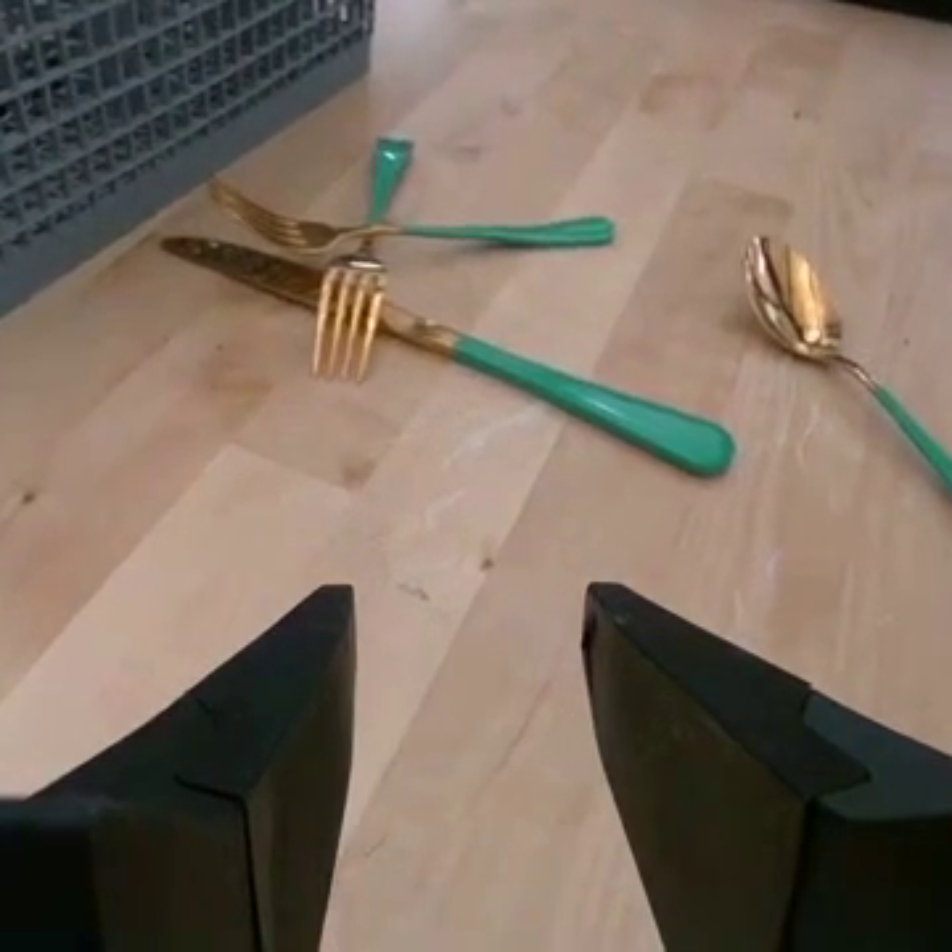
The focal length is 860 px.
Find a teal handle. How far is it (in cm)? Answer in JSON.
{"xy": [665, 432], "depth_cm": 27.5}
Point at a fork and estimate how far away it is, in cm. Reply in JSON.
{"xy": [308, 236], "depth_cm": 32.5}
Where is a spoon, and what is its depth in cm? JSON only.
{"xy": [784, 286], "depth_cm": 31.7}
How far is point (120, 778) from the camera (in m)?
0.06
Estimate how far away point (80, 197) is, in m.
0.32
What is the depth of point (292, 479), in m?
0.26
